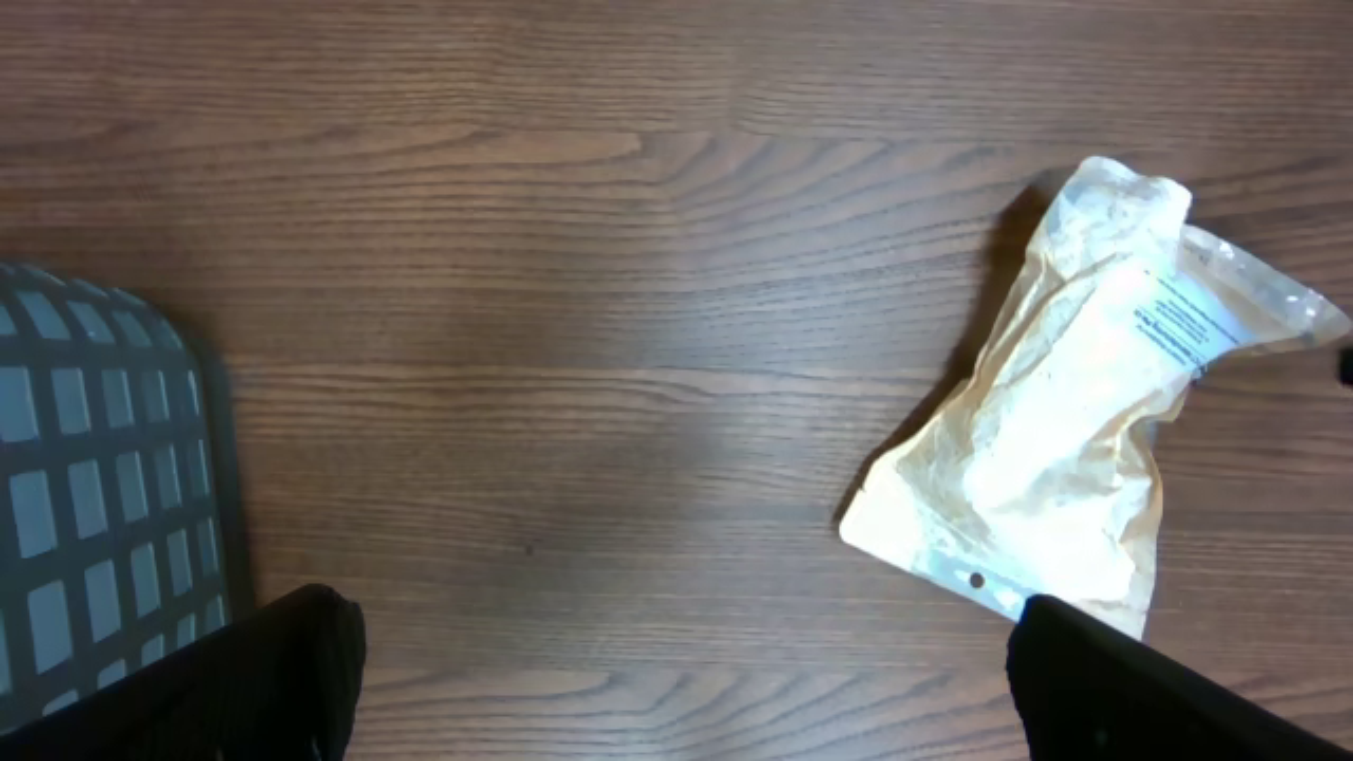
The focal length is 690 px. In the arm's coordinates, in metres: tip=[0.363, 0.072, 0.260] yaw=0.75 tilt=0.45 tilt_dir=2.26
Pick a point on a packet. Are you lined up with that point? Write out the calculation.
Packet: at (1007, 506)
Where the gripper would land: (662, 440)
Error right in the picture ≈ 0.167 m
Error up in the picture ≈ -0.029 m
Picture right, in the arm's axes = (cos(yaw), sin(yaw)) = (cos(0.75), sin(0.75)) = (0.732, 0.682)
Picture up, in the arm's axes = (-sin(yaw), cos(yaw)) = (-0.682, 0.732)
Move = error right * picture right + error up * picture up = 0.167 * (0.732, 0.682) + (-0.029) * (-0.682, 0.732) = (0.142, 0.093) m
Goal = tip + move = (0.363, 0.072) + (0.142, 0.093) = (0.505, 0.165) m
Length of the move = sqrt(0.142^2 + 0.093^2) = 0.170 m
Lined up (within 0.02 m)? 0.170 >= 0.02, so no
